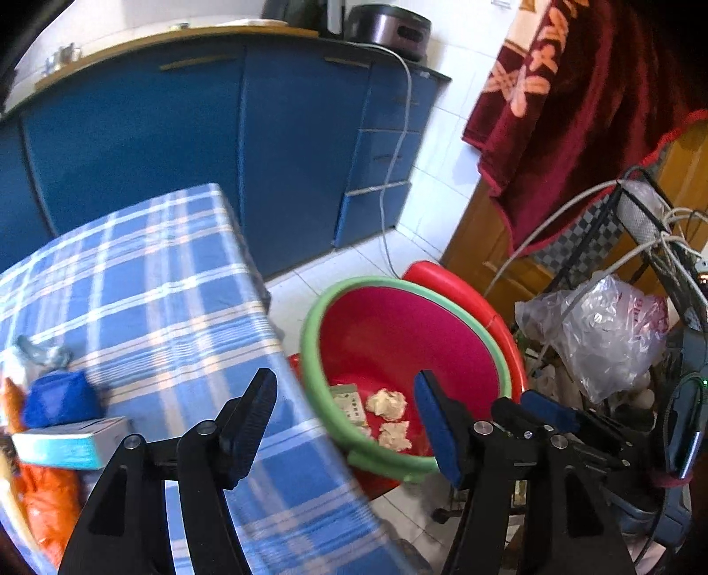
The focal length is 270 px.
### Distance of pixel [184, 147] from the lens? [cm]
~41.7 cm

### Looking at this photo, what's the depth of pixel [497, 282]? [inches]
~35.6 in

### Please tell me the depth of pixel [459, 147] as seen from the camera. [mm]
~869 mm

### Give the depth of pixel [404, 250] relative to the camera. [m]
~1.208 m

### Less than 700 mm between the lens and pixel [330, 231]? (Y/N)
N

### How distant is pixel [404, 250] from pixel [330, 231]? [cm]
~38.9 cm

